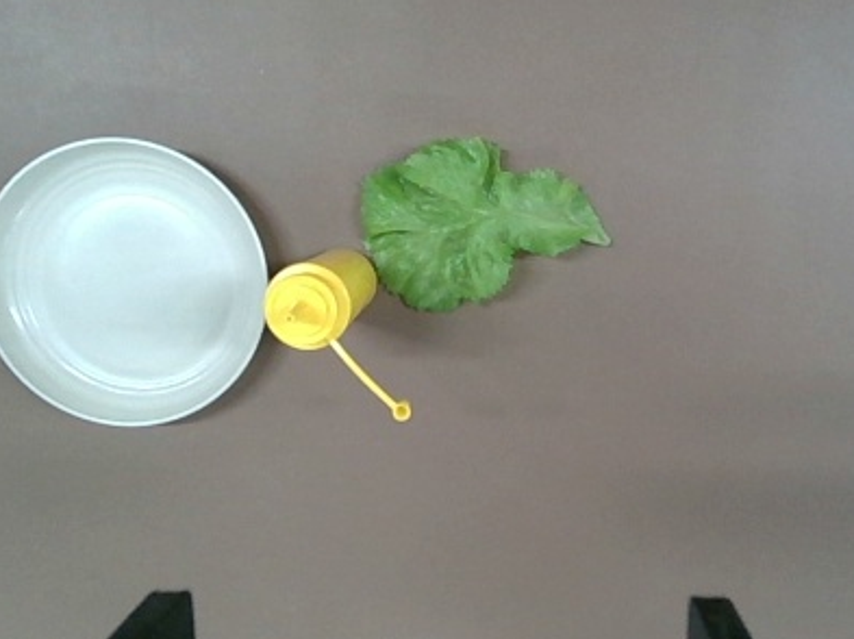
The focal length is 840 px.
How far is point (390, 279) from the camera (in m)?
0.597
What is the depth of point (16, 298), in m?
0.583
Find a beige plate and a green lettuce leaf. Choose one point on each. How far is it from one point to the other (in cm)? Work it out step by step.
Beige plate: at (120, 281), depth ≈ 59.1 cm
Green lettuce leaf: at (461, 220), depth ≈ 58.2 cm
Offset in the image plane ≈ 24.5 cm
Depth offset = 59.1 − 58.2 = 0.9 cm
Distance = √(offset in the image plane² + depth offset²) = √(24.5² + 0.9²) = 24.5 cm
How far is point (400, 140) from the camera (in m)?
0.586
